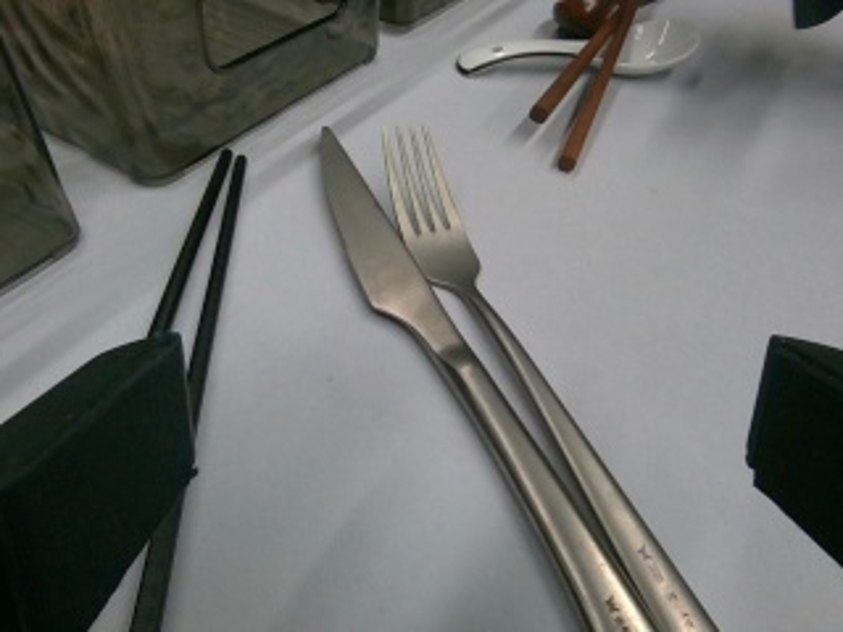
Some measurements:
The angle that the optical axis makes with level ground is 49 degrees.
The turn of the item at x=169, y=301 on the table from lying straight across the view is 90 degrees.
